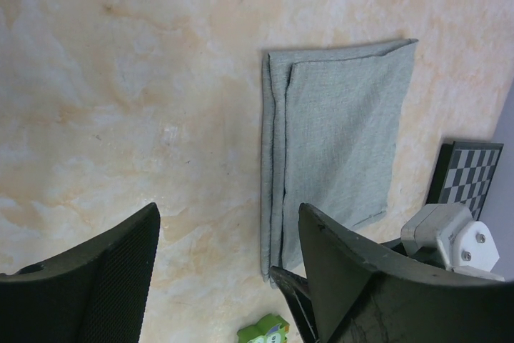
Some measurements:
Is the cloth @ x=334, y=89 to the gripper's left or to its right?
right

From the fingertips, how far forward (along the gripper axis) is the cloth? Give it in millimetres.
203

